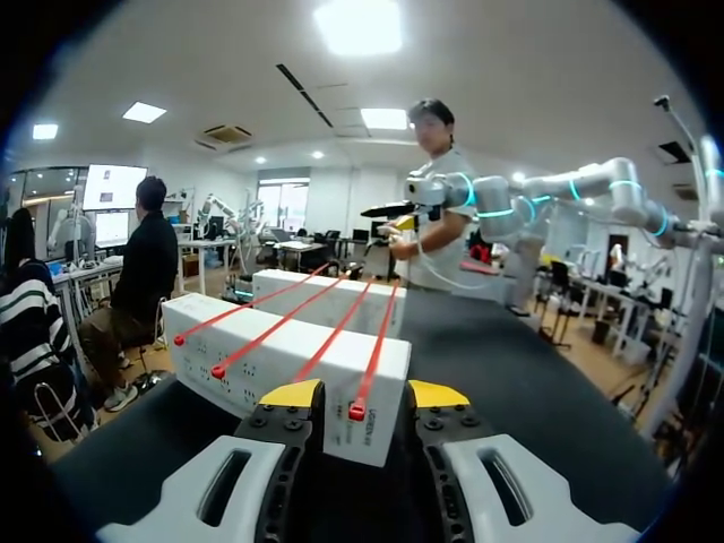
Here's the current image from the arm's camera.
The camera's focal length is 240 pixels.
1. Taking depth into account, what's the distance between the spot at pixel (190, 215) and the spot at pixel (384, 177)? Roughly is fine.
415 centimeters
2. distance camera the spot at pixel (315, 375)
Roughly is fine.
16 centimeters
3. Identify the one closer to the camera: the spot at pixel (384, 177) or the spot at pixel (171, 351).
the spot at pixel (171, 351)
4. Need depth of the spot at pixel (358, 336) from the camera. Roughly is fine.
21 centimeters
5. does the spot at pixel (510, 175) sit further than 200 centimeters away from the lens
yes
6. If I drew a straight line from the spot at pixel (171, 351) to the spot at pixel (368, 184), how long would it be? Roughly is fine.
510 centimeters
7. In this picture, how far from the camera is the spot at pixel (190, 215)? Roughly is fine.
377 centimeters
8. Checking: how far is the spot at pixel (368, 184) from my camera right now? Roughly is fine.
485 centimeters
